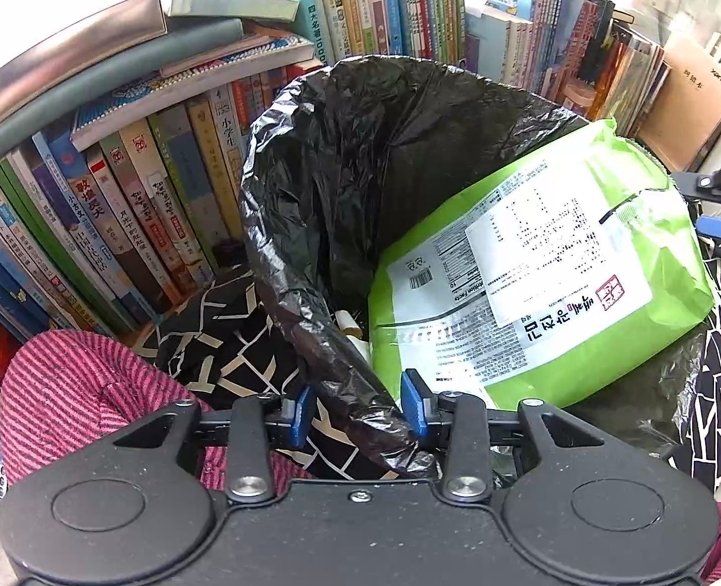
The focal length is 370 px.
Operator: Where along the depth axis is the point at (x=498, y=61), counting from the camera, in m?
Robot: 0.373 meters.
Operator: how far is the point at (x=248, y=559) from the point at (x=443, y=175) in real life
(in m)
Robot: 0.315 meters.
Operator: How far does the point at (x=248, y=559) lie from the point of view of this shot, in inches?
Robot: 1.7 inches.
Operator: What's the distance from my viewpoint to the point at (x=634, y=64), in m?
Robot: 0.408 meters.
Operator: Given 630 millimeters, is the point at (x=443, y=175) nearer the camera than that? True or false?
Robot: True.
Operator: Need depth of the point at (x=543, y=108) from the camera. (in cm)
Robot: 24.5 centimeters.
